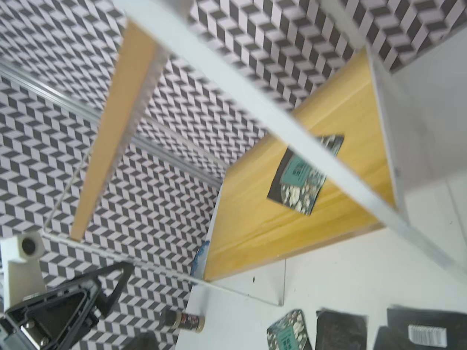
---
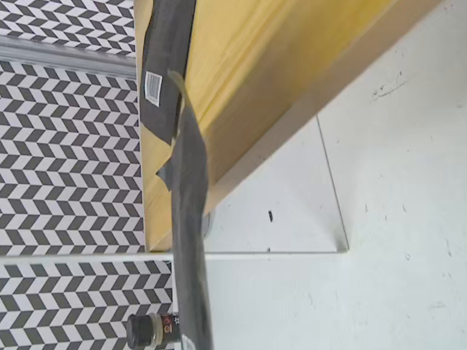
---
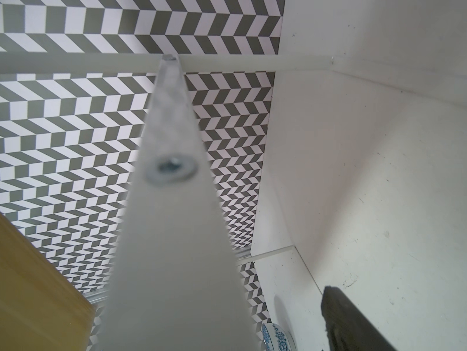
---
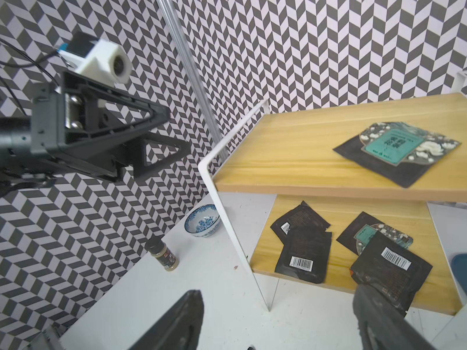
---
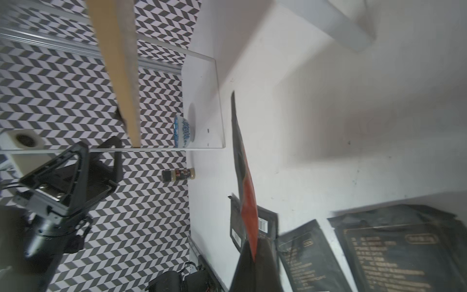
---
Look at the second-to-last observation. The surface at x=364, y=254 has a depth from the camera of 261 mm.
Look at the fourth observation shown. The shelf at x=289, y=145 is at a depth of 236 mm.
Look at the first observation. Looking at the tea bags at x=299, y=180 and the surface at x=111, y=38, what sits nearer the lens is the tea bags at x=299, y=180.
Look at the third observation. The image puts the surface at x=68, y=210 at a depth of 445 mm.
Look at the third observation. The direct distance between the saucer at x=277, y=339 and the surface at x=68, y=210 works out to 531 mm.
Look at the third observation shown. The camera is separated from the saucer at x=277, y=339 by 413 mm.
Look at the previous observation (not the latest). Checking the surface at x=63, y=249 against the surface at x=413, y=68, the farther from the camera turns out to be the surface at x=63, y=249.
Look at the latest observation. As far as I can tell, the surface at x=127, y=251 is 615 mm from the camera.
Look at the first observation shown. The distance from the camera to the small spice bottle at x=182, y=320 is 585 mm.
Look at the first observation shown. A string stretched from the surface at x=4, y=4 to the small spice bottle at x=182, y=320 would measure 764 mm.
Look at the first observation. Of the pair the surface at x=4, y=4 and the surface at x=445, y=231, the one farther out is the surface at x=4, y=4.
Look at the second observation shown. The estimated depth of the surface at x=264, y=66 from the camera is 120 mm.
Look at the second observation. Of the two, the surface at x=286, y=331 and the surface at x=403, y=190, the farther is the surface at x=286, y=331.
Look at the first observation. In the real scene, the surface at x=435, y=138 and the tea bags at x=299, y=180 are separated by 223 mm, point to point.
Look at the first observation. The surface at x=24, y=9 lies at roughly 589 mm from the camera.
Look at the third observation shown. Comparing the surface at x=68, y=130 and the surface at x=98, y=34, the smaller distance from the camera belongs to the surface at x=98, y=34.
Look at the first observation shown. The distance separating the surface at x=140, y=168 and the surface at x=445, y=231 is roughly 800 mm.
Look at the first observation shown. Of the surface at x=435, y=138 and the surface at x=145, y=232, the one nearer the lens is the surface at x=435, y=138.
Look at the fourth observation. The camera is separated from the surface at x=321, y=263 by 279 mm.
